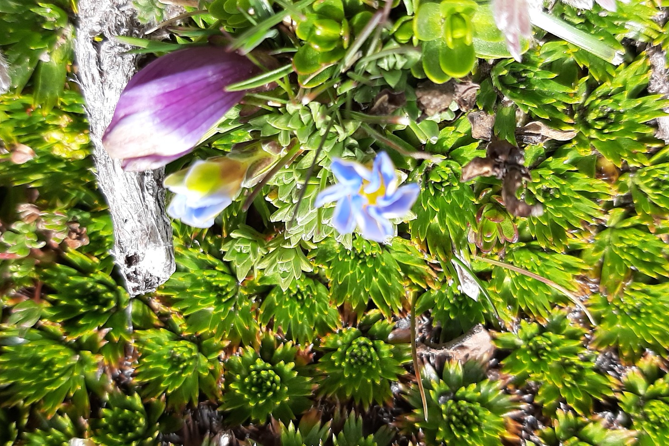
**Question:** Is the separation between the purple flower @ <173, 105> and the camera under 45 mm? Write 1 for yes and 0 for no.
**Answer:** 0

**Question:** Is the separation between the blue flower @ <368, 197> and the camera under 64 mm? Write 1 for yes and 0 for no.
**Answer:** 0

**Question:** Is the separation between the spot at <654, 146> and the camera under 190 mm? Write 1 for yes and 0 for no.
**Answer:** 1

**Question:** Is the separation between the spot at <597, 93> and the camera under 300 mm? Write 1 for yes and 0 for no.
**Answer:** 1

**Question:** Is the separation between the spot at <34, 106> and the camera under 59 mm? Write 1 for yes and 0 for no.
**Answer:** 0

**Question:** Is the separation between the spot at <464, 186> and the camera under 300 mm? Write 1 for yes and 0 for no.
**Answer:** 1

